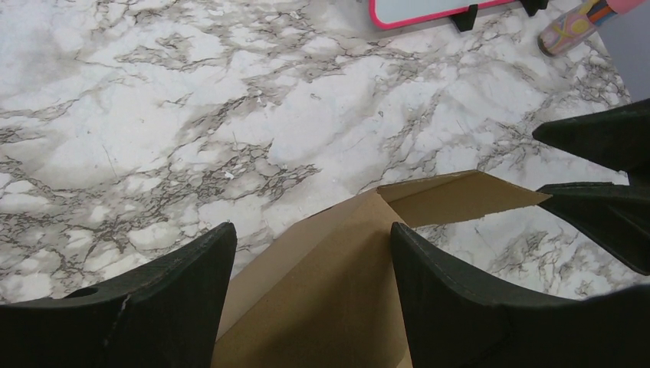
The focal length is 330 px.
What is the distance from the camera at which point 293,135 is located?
347mm

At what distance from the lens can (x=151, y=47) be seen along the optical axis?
1.058 feet

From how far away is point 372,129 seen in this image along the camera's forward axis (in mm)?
377

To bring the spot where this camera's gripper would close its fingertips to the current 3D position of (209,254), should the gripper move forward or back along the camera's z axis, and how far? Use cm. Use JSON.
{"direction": "back", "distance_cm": 3.5}

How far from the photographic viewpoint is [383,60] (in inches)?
15.86

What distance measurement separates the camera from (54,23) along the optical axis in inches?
11.84

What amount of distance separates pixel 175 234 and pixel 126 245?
0.126 ft

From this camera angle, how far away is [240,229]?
310 millimetres

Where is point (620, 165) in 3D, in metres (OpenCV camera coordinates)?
(0.210, -0.016, 0.236)

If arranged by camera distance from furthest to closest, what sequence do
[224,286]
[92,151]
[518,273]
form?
[518,273] → [92,151] → [224,286]

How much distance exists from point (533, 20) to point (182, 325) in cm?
62.1

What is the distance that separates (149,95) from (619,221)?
378 mm

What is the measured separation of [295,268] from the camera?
0.14 metres

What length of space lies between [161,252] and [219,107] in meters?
0.15

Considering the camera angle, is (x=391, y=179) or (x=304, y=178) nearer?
(x=304, y=178)

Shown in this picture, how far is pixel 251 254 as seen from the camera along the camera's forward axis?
1.009 ft

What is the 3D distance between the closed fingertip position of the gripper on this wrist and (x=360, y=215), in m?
0.02

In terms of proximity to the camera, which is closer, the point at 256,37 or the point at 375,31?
the point at 256,37

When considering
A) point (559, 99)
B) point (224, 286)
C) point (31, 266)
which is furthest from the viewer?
point (559, 99)

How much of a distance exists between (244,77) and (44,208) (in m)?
0.21

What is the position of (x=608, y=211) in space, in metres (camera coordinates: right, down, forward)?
(0.165, 0.014, 0.193)

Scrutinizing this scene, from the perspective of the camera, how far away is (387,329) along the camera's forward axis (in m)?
0.14

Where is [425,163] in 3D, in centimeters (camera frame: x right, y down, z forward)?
(11.4, -2.8, 38.8)

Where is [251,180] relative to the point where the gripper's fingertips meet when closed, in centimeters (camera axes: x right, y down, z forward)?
(-6.7, -2.6, 17.4)

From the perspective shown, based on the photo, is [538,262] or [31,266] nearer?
[31,266]

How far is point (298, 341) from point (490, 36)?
49.9 centimetres

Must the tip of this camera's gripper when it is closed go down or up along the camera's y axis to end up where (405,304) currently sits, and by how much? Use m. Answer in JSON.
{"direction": "down", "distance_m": 0.025}
